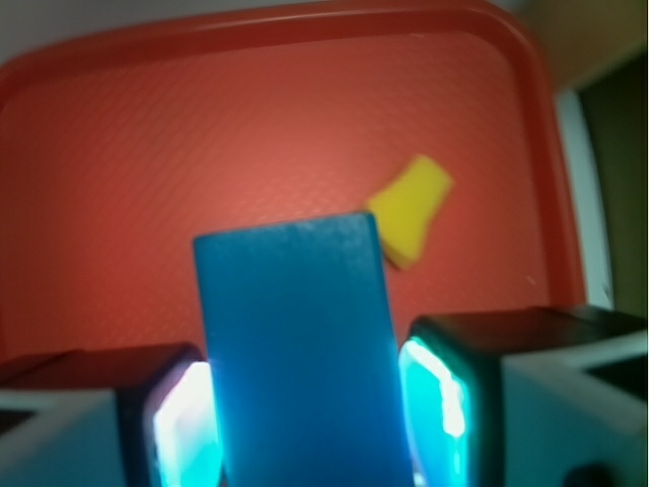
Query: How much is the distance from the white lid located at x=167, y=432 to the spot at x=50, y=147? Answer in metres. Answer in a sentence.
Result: I don't see a white lid.
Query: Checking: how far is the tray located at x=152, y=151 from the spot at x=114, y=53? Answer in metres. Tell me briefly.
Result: approx 0.070 m
